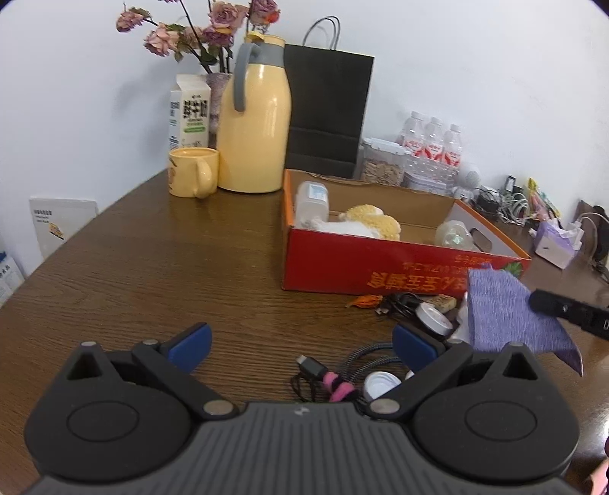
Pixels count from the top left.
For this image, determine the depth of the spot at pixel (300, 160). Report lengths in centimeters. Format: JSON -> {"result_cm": 64.4}
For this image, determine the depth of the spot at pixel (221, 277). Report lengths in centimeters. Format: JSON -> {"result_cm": 29.7}
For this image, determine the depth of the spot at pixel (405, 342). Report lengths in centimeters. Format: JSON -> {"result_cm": 12.1}
